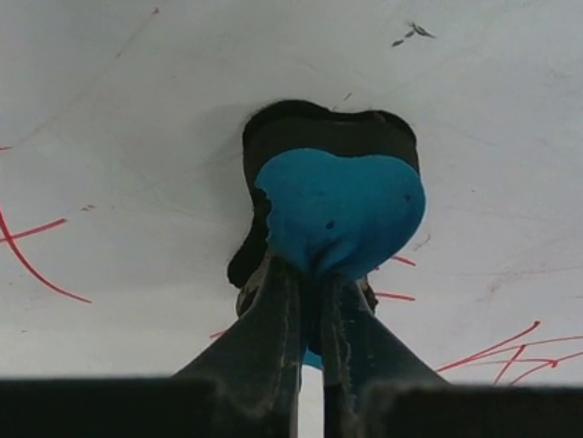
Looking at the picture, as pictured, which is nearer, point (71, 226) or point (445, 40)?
point (445, 40)

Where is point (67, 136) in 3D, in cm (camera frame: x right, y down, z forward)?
(-4.8, -1.8, 13.2)

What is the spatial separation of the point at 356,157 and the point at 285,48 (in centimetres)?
2.5

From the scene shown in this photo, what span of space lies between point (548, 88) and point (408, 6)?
36 millimetres

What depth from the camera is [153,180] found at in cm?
14.3

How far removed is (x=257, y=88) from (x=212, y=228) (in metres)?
0.046

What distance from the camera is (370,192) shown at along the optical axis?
12.1 cm

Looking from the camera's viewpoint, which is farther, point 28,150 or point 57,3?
point 28,150

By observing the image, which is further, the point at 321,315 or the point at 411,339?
the point at 411,339

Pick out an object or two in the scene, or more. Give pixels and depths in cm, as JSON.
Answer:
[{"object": "blue eraser", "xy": [336, 206], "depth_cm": 12.3}]

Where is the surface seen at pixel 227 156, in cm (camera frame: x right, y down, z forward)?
(-1.4, -1.4, 13.8)

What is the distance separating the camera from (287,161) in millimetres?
118

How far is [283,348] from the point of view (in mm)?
91

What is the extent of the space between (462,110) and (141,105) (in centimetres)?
6.7

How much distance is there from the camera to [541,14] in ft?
0.361

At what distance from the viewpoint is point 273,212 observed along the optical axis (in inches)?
4.86

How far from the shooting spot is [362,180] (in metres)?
0.120

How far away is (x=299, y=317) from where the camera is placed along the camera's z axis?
0.105 meters
